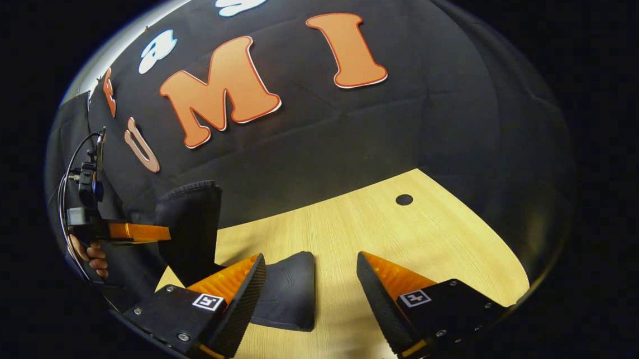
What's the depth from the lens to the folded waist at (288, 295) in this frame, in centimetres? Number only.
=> 30.3
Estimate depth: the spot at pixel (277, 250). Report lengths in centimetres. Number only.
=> 49.9
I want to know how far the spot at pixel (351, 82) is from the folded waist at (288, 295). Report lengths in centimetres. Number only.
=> 61.2
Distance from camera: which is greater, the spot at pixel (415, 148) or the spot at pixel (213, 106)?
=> spot at pixel (415, 148)
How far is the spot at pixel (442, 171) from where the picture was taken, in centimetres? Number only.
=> 61.2
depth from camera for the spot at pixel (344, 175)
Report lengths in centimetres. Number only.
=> 60.2
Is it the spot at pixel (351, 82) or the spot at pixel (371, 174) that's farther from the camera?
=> spot at pixel (371, 174)
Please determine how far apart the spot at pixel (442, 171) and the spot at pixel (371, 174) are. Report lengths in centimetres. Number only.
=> 32.7
